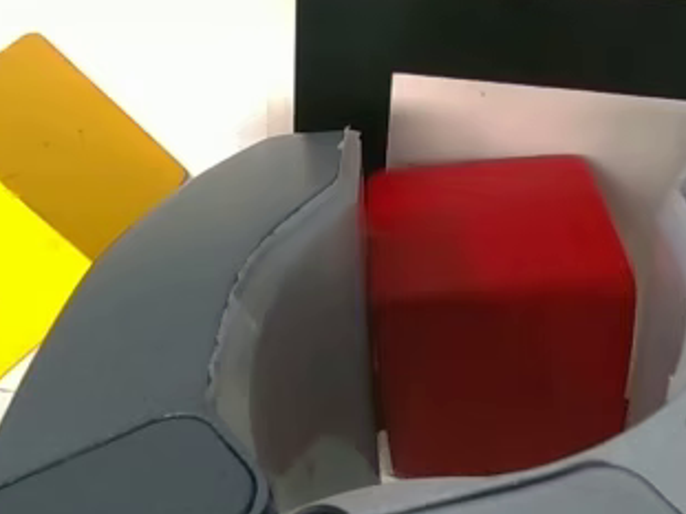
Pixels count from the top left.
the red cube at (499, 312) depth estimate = 12 cm
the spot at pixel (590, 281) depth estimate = 12 cm
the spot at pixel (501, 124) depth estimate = 16 cm
